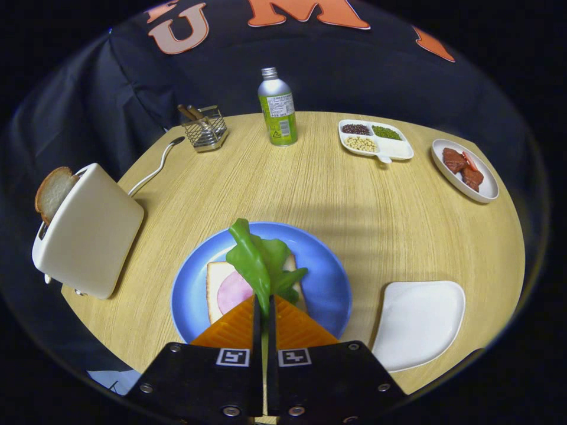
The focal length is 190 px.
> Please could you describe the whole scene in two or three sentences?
A light wooden table stands against dark fabric with large orange letters on it. On the table are a toaster with bread in it, a small wire basket, a green and silver bottle, a divided dish of beans or grains, a dish of reddish-brown food and an empty white plate. In the foreground, a gripper with orange fingers holds a leafy green above a blue plate with bread and a pink round slice.
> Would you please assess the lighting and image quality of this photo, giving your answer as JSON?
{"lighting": "bright on the table, dark around the edges", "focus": "generally clear", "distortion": "wide-angle fisheye curvature"}
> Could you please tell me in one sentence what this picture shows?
A gripper holds a leafy green over a sandwich being put together on a plate, on a wooden table with a toaster and other food items.
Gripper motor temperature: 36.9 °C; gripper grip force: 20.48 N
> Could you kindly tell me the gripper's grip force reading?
20.48 N
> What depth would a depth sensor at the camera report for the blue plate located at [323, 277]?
That's 198 mm.
